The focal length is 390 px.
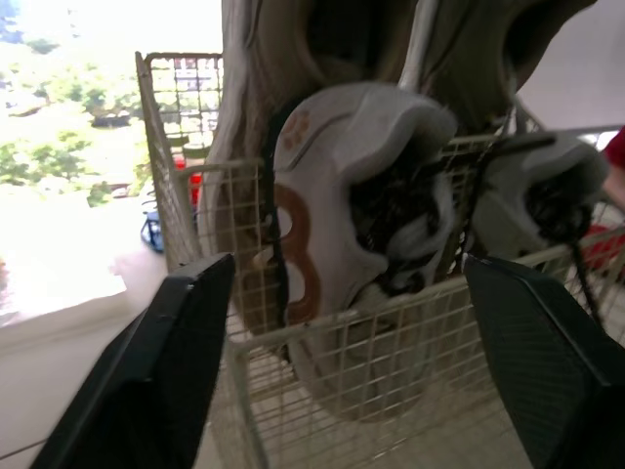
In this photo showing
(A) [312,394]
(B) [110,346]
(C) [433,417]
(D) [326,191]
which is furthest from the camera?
(C) [433,417]

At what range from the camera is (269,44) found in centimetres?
16.6

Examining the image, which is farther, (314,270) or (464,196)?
(464,196)

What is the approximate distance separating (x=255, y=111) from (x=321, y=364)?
12.0cm

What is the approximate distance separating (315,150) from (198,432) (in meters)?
0.097

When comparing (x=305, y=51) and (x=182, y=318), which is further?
(x=305, y=51)

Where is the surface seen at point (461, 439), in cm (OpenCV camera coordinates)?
(9.8, 13.3, 25.1)

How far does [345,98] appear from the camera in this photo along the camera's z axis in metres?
0.136

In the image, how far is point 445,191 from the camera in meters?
0.144

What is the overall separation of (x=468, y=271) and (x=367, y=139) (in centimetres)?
5.2

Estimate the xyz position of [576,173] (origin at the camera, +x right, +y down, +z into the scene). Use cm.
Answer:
(13.3, -3.1, 19.1)

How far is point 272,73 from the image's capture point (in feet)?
0.559

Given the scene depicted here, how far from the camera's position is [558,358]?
0.064 m

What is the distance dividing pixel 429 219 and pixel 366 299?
3.8 cm

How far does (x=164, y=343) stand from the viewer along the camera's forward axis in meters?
0.062

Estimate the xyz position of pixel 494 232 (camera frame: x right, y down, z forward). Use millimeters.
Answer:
(97, -2, 203)

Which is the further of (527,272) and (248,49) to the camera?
(248,49)

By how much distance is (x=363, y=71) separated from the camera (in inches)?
7.43

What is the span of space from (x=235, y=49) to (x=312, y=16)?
0.126ft

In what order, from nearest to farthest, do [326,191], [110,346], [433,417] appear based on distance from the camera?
[110,346], [326,191], [433,417]

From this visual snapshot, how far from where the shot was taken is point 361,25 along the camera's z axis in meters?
0.180

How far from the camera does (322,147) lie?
0.136 m

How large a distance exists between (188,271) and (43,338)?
33.1 centimetres
